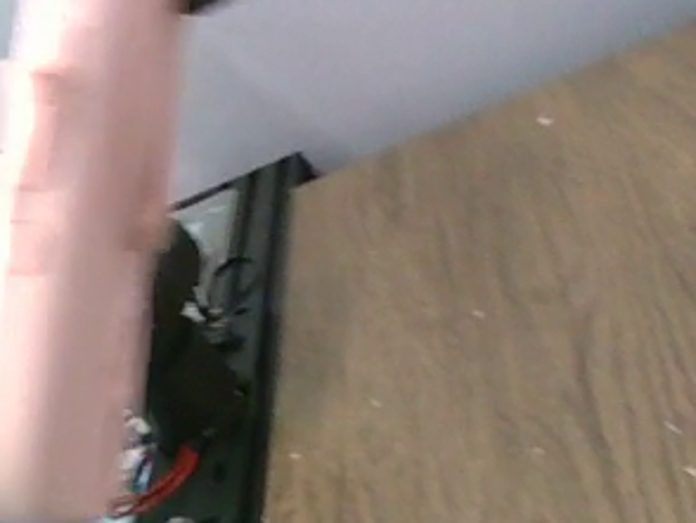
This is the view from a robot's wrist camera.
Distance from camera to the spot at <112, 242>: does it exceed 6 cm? Yep
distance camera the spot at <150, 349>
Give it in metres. It's about 0.500 m away.
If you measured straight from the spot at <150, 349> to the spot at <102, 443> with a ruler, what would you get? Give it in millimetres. ~376 mm
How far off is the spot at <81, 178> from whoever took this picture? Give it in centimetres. 12.8 cm, roughly.
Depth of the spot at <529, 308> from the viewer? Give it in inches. About 20.7 in.
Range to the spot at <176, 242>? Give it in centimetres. The camera is 50.6 cm from the spot at <176, 242>.
